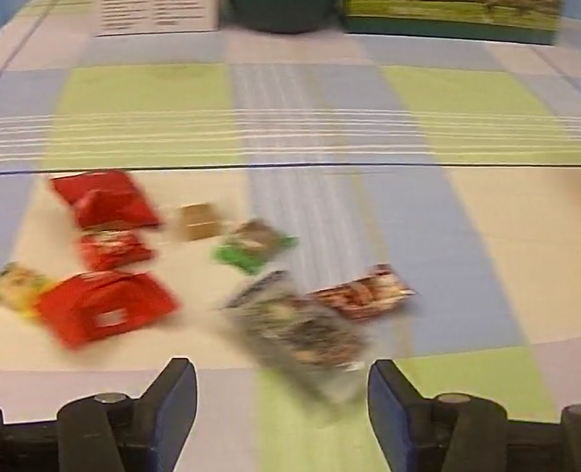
In terms of depth, which comes first from the camera: point x=155, y=282 or point x=323, y=227? Point x=155, y=282.
How far is point x=166, y=134 from where the picture was taken? A rough figure will do. Say it as you would aloud. Forty-five centimetres.
Order point x=104, y=242 and point x=456, y=105 by distance to the camera: which is closest? Point x=104, y=242.
Point x=383, y=312 is less than 20 centimetres from camera, true? No.
In three-dimensional space, how far apart are point x=323, y=227 and point x=456, y=105? A rough figure will do. Say it as you would aloud. Twenty-two centimetres.
distance from camera to point x=405, y=267? A rough figure will do. Say it as you would aloud. Thirty-five centimetres.
So how far is point x=383, y=312 from point x=104, y=242? A rough figure will do. Say it as you would aloud. Sixteen centimetres.
